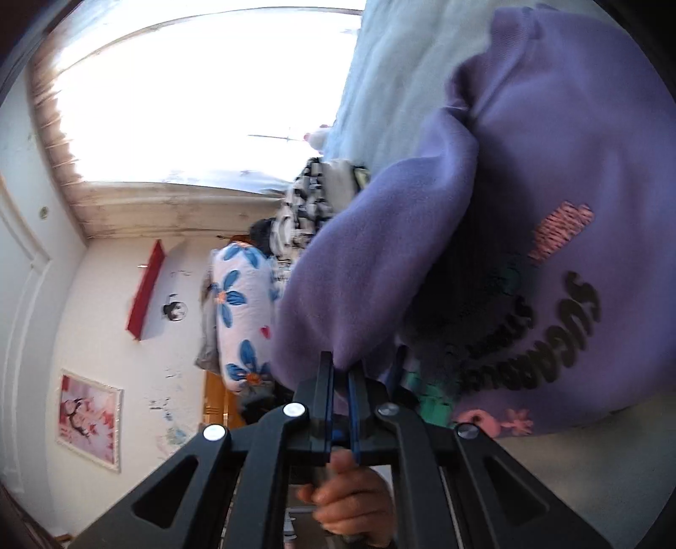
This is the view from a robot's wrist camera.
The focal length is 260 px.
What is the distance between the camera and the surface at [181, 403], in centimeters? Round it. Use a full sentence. Measured from the camera, the surface at [181, 403] is 117 cm away.
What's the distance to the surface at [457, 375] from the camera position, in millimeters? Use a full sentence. The surface at [457, 375] appears at a camera distance of 176 mm.
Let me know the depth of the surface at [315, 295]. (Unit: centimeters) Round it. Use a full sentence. The camera sees the surface at [315, 295] at a depth of 12 cm.
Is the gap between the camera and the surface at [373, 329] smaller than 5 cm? No
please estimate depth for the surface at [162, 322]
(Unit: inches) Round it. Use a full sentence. The surface at [162, 322] has a depth from the camera of 53 in.
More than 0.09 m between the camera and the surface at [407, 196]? Yes
